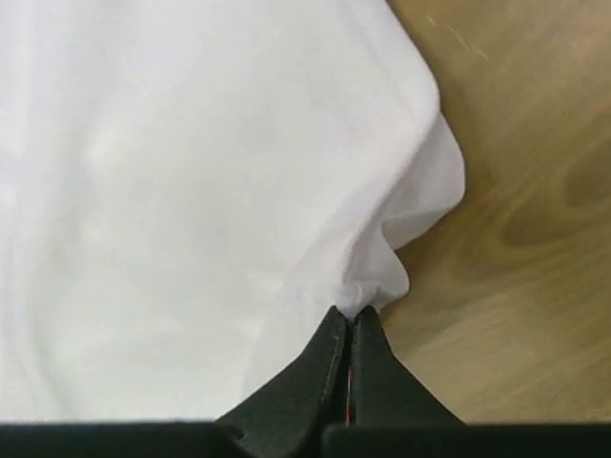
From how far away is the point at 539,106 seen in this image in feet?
0.562

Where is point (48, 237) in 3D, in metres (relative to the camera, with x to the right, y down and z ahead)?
(-0.107, 0.004, 0.264)

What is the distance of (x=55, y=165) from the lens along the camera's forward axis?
0.253 m

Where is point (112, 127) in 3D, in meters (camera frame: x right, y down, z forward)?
(-0.073, -0.038, 0.238)

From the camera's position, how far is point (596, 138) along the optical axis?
166 millimetres

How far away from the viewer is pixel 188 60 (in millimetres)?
218

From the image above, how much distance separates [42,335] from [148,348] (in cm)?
5.7

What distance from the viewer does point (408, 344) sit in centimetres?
20.6

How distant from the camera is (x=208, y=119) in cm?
21.9

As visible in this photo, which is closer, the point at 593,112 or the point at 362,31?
the point at 593,112

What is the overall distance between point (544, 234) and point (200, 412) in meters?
0.156

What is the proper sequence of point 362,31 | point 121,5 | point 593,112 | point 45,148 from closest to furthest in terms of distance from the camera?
point 593,112 → point 362,31 → point 121,5 → point 45,148

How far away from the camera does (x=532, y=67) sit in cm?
17.0

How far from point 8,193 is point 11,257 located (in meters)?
0.029

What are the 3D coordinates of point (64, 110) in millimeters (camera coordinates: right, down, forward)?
(-93, -46, 245)

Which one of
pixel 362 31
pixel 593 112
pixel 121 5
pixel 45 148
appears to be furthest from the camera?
pixel 45 148

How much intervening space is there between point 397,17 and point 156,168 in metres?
0.106

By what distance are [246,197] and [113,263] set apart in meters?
0.069

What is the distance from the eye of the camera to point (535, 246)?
0.180m

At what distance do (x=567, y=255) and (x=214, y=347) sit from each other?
0.138 metres

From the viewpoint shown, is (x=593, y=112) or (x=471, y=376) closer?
(x=593, y=112)

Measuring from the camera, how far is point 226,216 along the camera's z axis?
225mm

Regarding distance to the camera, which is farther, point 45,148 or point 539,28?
point 45,148
